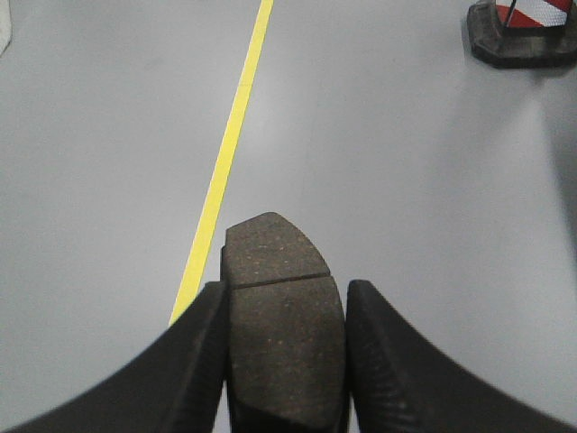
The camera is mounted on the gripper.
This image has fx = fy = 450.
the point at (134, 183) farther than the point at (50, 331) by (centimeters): 26
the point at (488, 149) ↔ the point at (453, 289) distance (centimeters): 48
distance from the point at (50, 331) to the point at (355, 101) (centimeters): 116
